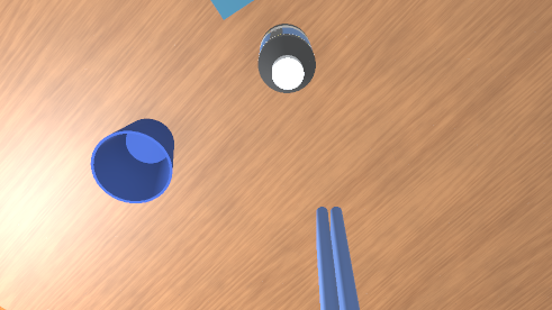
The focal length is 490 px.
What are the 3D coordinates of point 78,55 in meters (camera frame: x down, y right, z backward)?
(-0.114, -0.225, -0.577)

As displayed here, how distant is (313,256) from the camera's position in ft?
2.244

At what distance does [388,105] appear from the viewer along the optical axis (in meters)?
0.599

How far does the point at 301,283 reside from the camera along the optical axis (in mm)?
702

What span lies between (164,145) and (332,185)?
8.78 inches

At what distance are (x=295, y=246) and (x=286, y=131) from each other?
0.551 feet

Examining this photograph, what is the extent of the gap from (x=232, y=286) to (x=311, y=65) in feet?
1.191

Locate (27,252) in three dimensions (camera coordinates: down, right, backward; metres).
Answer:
(0.129, -0.329, -0.679)

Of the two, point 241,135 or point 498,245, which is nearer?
point 241,135

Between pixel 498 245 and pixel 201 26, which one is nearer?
pixel 201 26

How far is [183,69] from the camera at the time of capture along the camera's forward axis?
22.95 inches

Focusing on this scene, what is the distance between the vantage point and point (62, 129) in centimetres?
61.2

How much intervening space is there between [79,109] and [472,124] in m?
0.483

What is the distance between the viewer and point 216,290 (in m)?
0.705

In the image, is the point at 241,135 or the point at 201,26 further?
the point at 241,135

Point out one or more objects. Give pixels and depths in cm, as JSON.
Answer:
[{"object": "cup", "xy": [135, 162], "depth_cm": 61.7}, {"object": "bottle", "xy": [286, 58], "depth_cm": 45.3}]

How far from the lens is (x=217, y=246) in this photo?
677 millimetres

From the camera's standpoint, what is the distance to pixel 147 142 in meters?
0.614
